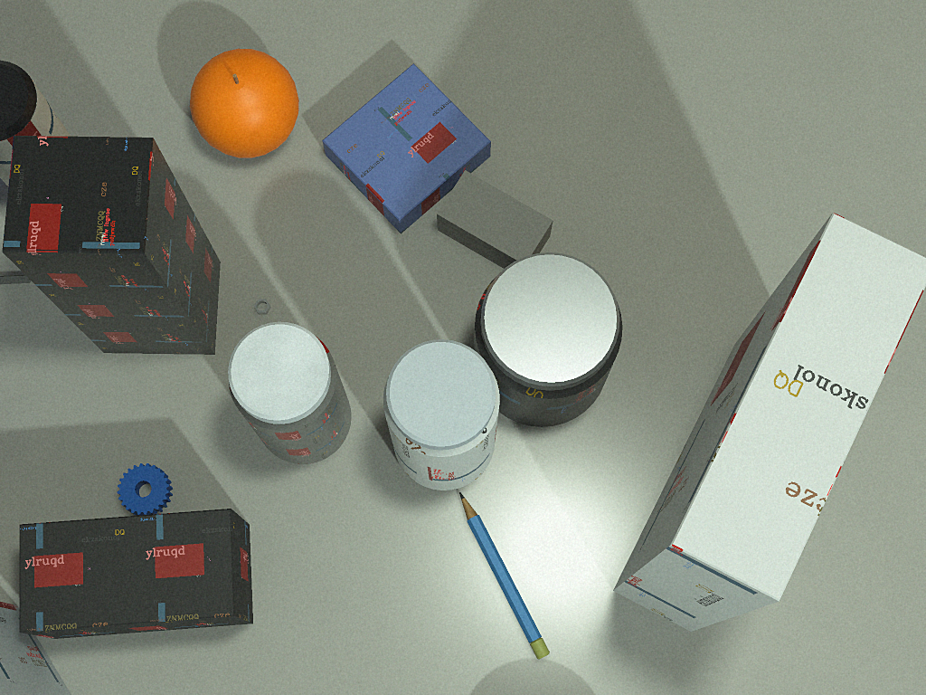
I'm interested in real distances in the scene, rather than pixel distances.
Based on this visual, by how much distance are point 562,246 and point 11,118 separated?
36.5cm

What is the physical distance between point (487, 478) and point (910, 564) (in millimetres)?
278

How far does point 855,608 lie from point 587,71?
40.6cm

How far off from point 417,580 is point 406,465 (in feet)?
0.270

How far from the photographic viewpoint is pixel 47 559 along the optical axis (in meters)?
0.845

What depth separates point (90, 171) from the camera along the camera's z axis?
754 mm

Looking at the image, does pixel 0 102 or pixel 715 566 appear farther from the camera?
pixel 0 102

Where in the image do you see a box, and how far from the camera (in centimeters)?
[135, 574], 84.3 centimeters

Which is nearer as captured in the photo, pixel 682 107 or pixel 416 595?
pixel 416 595

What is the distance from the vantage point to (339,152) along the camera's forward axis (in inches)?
37.81

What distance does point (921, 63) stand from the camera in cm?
100.7

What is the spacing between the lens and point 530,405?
879 mm

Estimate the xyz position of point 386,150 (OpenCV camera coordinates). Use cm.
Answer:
(-5.1, -13.2, 96.1)

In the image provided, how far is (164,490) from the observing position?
3.020 feet

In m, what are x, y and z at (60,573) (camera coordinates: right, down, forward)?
(-0.238, 0.133, 0.843)

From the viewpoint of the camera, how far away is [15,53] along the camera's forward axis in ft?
3.311

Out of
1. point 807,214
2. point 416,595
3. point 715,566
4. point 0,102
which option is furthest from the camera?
point 807,214

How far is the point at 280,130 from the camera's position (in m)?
0.950
